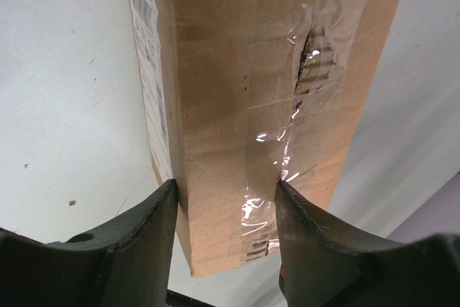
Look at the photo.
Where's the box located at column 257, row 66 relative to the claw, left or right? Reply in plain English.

The side of the gripper that the box located at column 257, row 66 is on is the right.

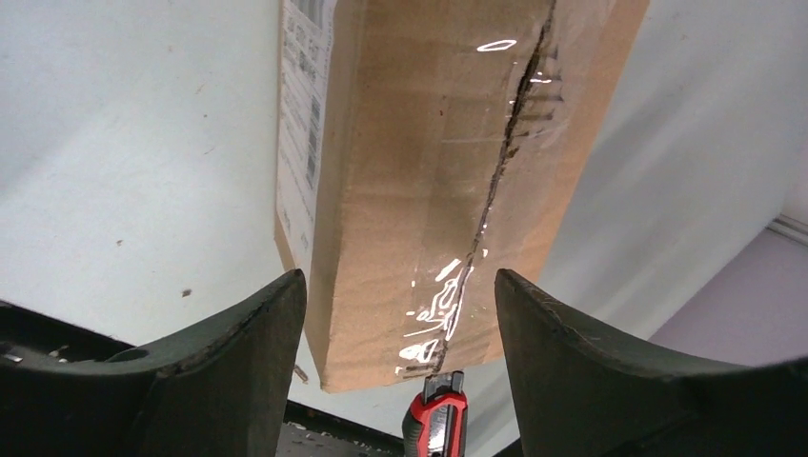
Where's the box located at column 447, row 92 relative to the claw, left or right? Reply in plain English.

The side of the gripper that the box located at column 447, row 92 is on is the right.

